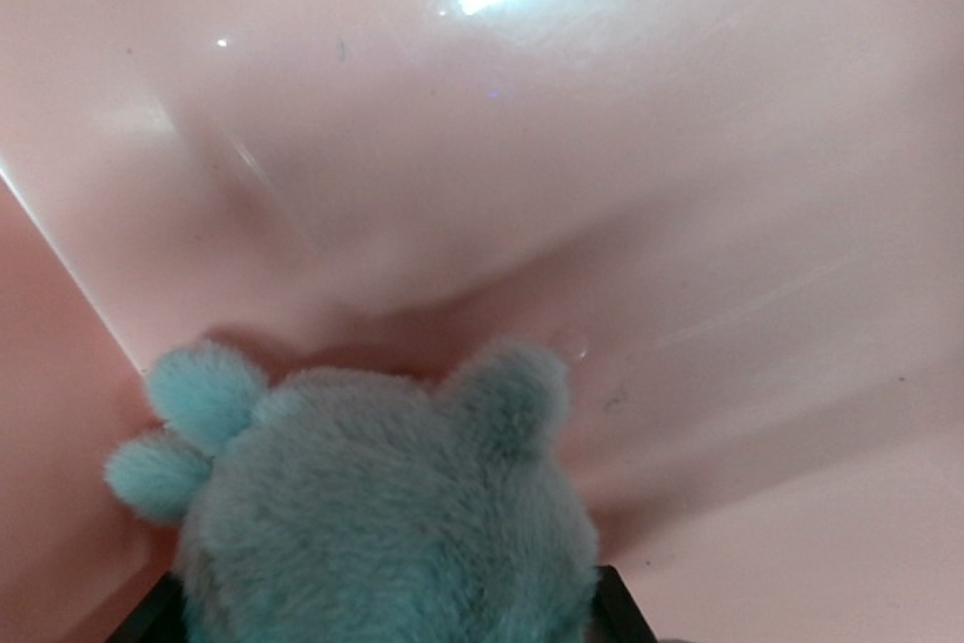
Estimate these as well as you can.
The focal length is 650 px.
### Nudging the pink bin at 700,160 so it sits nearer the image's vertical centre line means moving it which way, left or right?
Left.

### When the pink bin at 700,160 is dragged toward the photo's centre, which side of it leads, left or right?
Left.

